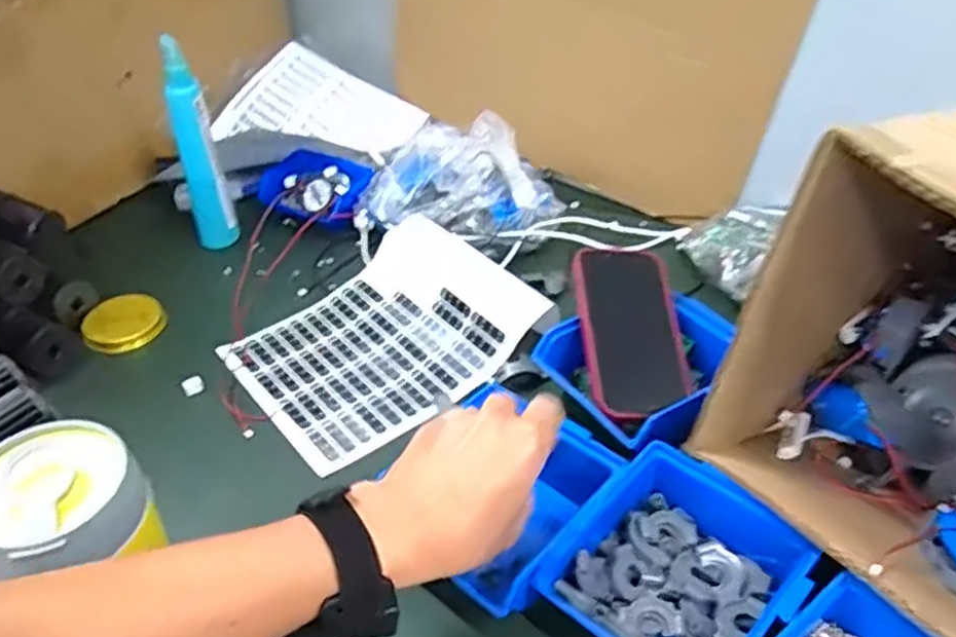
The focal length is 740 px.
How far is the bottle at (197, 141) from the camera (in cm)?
73.2
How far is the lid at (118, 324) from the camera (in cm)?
69.3
